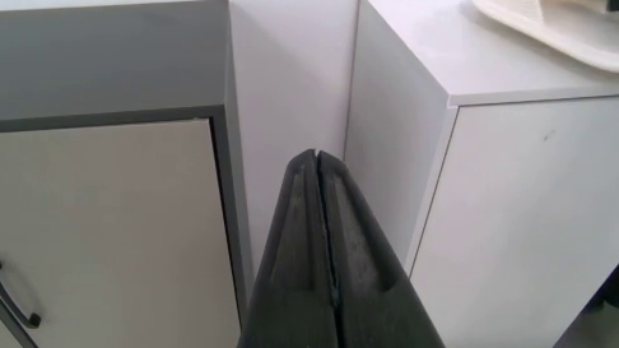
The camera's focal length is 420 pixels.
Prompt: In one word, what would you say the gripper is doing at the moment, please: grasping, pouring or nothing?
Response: Nothing

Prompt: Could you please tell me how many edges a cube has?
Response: Twelve edges

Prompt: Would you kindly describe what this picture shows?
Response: A dark gripper with its fingers together points toward the gap between a grey-framed cabinet with a pale door and a white cabinet with a pale object on top.

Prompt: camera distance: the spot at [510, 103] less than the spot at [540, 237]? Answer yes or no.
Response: yes

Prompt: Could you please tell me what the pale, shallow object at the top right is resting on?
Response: It is resting on top of the white cabinet on the right.

